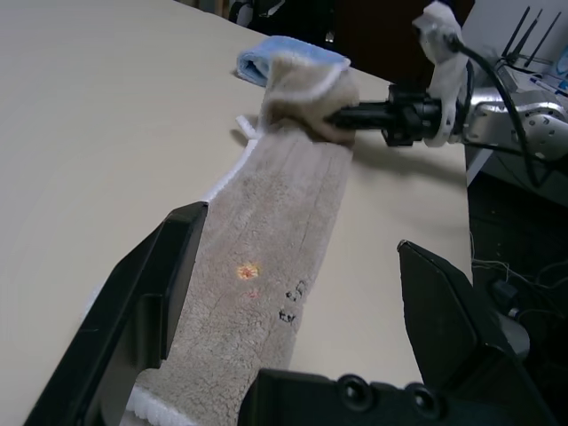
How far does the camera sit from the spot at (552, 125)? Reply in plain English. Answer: Somewhere near 13.3 inches.
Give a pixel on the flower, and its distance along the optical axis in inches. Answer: (248, 272), 10.1 inches
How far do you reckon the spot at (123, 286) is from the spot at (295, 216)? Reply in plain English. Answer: My estimate is 9.4 inches.
